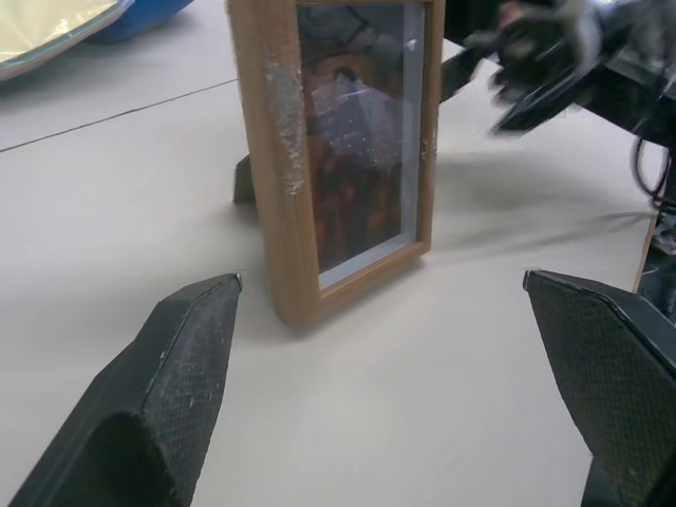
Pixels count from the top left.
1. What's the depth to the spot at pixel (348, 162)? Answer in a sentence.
The camera depth at the spot at pixel (348, 162) is 8.1 inches.
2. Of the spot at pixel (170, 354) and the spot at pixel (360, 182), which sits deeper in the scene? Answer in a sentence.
Comparing how far the spot at pixel (170, 354) and the spot at pixel (360, 182) are from the camera, the farther is the spot at pixel (360, 182).
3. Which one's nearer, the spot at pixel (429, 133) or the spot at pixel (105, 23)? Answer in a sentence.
Of the spot at pixel (105, 23) and the spot at pixel (429, 133), the one nearer the lens is the spot at pixel (429, 133).
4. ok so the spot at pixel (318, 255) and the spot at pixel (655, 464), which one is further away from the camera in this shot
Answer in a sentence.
In terms of distance to the camera, between the spot at pixel (318, 255) and the spot at pixel (655, 464) the larger belongs to the spot at pixel (318, 255).
